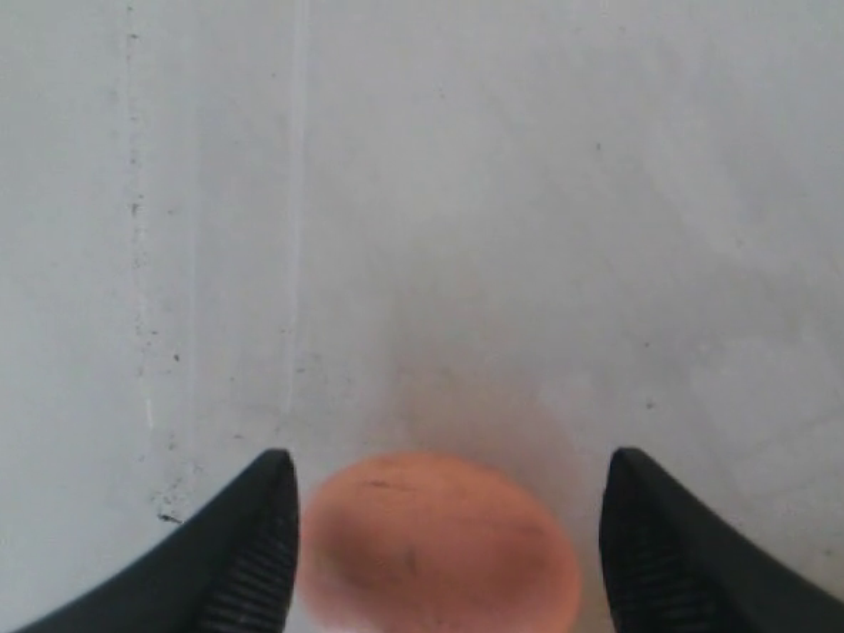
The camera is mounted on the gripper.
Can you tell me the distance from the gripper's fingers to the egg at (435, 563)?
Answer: approximately 0.5 inches
